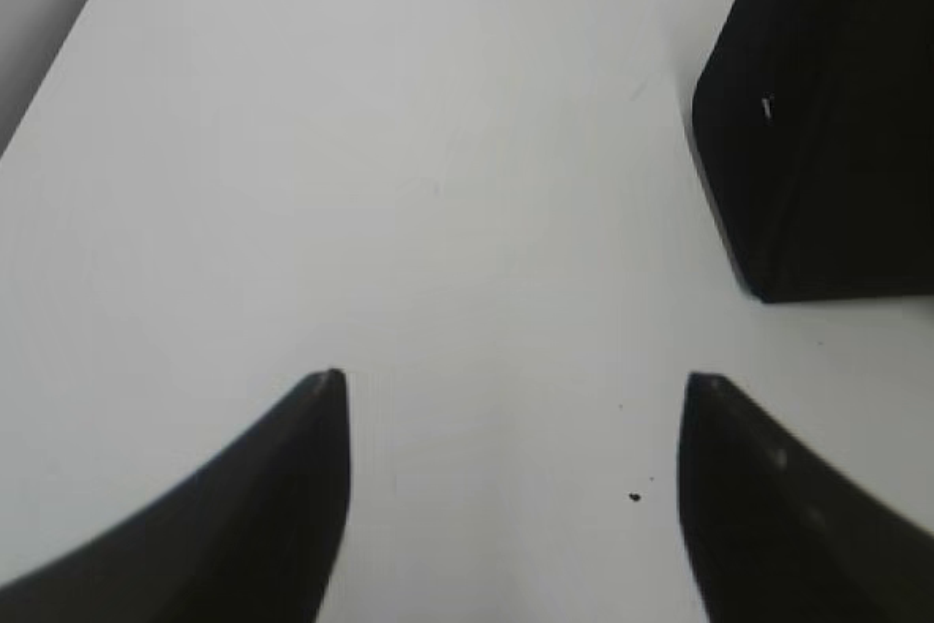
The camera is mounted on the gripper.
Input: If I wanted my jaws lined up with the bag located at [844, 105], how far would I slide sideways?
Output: right 14.0 centimetres
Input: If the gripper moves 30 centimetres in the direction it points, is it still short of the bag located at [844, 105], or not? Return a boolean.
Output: false
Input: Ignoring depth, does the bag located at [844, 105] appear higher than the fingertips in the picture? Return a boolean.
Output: true
